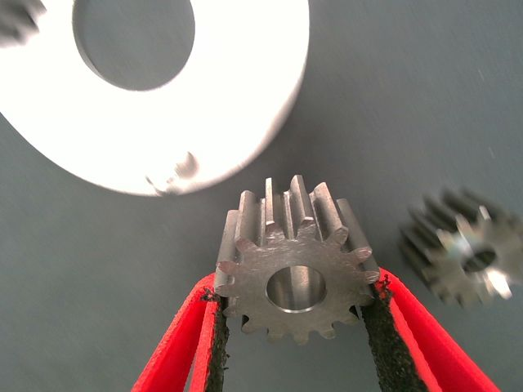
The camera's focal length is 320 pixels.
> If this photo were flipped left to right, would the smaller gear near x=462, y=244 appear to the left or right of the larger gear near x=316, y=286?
left
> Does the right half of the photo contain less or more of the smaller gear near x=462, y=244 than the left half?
more
